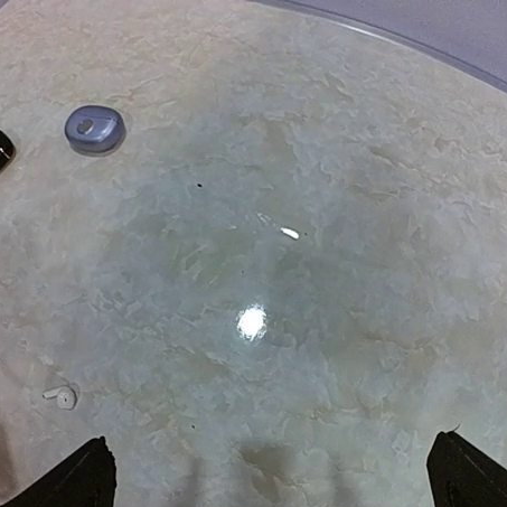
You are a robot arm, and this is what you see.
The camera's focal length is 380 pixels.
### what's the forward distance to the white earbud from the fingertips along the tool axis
13.7 cm.

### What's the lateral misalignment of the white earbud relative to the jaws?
Left 16.3 cm.

